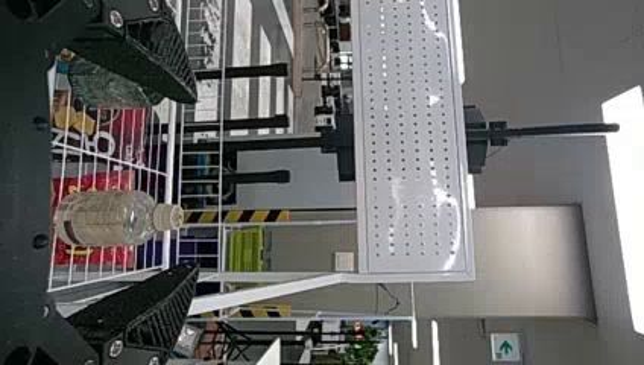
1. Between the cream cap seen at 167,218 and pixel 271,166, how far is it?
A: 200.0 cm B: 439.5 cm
A: 200.0 cm
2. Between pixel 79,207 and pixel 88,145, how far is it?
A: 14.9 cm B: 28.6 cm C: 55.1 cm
B: 28.6 cm
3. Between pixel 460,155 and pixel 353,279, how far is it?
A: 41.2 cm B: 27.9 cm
B: 27.9 cm
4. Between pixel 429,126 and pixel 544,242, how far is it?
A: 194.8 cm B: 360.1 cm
A: 194.8 cm
